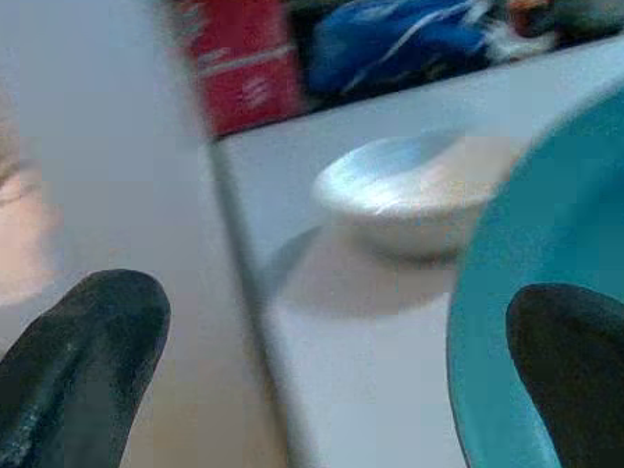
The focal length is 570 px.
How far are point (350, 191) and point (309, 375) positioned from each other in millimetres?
178

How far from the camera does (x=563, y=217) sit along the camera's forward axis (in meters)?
0.18

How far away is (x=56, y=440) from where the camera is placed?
2.47 inches

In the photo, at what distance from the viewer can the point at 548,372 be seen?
0.09 meters

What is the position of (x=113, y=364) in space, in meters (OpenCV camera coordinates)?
(-0.029, 0.019, 0.080)

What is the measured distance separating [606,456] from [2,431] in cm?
7.6

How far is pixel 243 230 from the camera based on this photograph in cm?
55.9

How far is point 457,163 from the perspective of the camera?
18.95 inches

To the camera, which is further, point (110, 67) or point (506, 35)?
point (506, 35)

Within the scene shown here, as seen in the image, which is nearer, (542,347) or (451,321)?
(542,347)

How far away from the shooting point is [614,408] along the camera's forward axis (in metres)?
0.07

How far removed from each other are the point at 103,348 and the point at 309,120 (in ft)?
2.67

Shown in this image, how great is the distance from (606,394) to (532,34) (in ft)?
3.48

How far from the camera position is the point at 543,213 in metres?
0.18

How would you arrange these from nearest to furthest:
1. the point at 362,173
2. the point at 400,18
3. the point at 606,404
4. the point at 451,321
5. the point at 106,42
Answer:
the point at 606,404 < the point at 451,321 < the point at 106,42 < the point at 362,173 < the point at 400,18

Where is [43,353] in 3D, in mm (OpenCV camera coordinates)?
(-33, 15, 69)

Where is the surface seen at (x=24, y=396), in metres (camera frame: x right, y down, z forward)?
(-0.032, 0.018, 0.062)

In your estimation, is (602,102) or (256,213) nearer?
(602,102)

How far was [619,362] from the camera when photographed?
0.07 meters

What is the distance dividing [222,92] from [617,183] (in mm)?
785

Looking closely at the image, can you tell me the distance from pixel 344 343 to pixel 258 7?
657 millimetres

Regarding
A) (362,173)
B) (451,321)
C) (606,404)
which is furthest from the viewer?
(362,173)

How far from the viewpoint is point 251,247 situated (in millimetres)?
521
